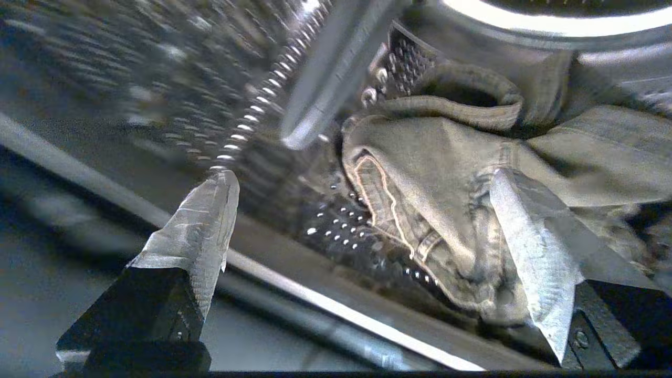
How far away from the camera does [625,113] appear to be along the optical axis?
0.837ft

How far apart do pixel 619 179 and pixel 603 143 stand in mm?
31

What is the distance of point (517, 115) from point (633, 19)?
0.158 meters

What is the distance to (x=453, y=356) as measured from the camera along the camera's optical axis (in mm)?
243

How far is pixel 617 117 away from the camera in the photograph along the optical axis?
0.259 meters

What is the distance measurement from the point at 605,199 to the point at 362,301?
209 millimetres

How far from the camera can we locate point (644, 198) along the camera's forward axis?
0.259m

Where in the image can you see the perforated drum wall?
(336, 231)

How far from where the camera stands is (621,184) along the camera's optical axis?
26.5 cm

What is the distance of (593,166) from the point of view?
27.1 centimetres

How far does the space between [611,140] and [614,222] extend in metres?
0.065

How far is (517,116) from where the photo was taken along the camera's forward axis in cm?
30.4

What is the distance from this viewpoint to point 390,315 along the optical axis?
0.251 m

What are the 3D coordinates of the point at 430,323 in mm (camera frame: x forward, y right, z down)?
(259, 73, 102)

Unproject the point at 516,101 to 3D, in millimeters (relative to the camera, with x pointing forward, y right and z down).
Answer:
(305, 164, -81)
